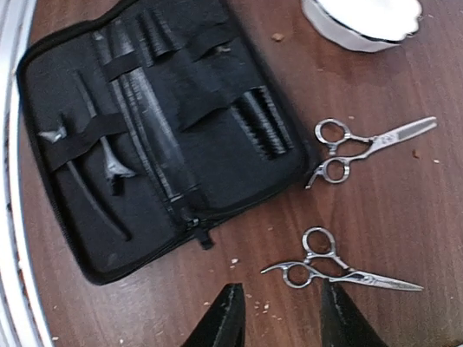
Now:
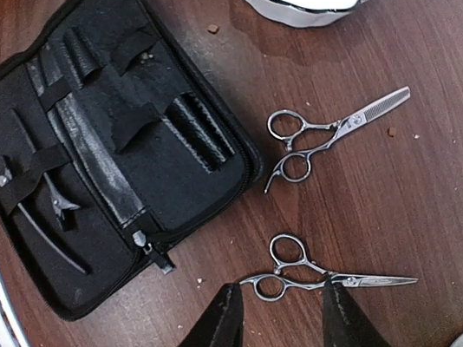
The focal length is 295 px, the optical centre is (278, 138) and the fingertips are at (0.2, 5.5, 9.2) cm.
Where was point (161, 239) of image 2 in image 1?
[208, 216]
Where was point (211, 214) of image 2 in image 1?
[260, 200]
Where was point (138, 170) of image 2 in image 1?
[197, 149]
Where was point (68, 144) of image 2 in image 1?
[128, 114]
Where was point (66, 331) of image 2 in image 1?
[87, 295]
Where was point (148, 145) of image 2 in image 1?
[212, 128]
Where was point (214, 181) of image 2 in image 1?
[269, 170]
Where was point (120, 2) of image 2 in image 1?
out of view
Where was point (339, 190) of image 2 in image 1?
[368, 197]
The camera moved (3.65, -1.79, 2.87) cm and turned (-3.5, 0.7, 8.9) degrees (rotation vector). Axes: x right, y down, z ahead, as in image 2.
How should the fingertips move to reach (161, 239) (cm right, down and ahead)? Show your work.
In image 1: (208, 216)
Lens distortion: too large to triangulate
Estimated depth ≈ 18.6 cm
Right of the camera ≈ -8.1 cm
Down from the camera ≈ 7.0 cm
From the fingertips = (right, down, depth) - fingertips = (-8.1, 7.0, 18.6) - (0.2, 5.5, 9.2) = (-8.3, 1.5, 9.4) cm
Would the fingertips close on that exact spot? no
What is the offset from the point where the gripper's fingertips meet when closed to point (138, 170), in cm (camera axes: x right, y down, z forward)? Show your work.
In image 1: (197, 149)
Lens distortion: too large to triangulate
Estimated depth ≈ 19.5 cm
Right of the camera ≈ -10.1 cm
Down from the camera ≈ 2.3 cm
From the fingertips = (right, down, depth) - fingertips = (-10.1, 2.3, 19.5) - (0.2, 5.5, 9.2) = (-10.3, -3.2, 10.3) cm
Would the fingertips close on that exact spot? no
